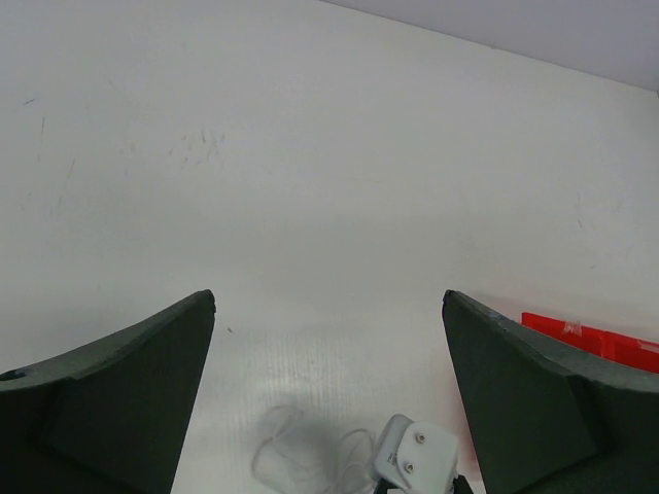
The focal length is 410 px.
Input: 30 centimeters — is the spot at pixel (224, 365) closer than that to the camera? Answer yes or no.
Output: no
Input: Could you estimate how far the spot at pixel (77, 103) is from the camera? Use a full sentence.
Output: Judging by eye, the spot at pixel (77, 103) is 39.3 centimeters from the camera.
Input: How much farther than the spot at pixel (493, 371) is the spot at pixel (629, 132) from the camera? Use a full sentence.
Output: The depth of the spot at pixel (629, 132) exceeds that of the spot at pixel (493, 371) by 60.6 centimeters.
Input: Is the gap between the camera and the spot at pixel (205, 125) smaller than 70 centimeters? Answer yes or no.
Output: yes
Input: What's the depth to the spot at pixel (222, 122)? Use a full sentence.
Output: In this image, the depth of the spot at pixel (222, 122) is roughly 44.2 centimeters.
